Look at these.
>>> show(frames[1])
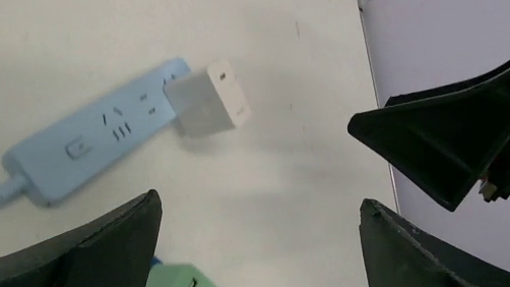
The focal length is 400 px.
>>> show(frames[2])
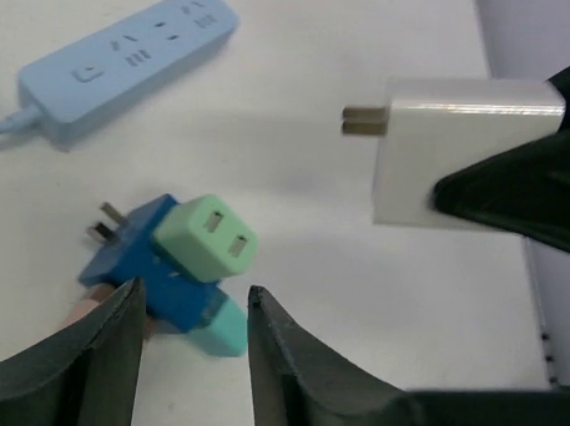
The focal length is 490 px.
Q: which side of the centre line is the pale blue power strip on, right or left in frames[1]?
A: left
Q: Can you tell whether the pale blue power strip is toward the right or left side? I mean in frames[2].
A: left
